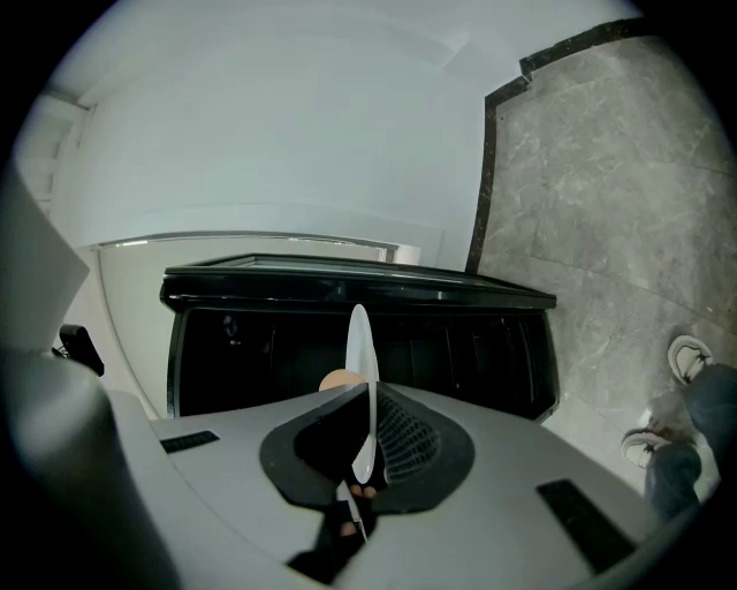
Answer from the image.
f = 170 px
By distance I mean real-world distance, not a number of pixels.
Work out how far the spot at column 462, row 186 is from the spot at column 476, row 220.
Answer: 202 mm.
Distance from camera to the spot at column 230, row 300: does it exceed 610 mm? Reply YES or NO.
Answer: NO.
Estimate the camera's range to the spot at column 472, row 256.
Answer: 889 mm.
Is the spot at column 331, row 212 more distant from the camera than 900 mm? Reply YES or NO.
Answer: NO.
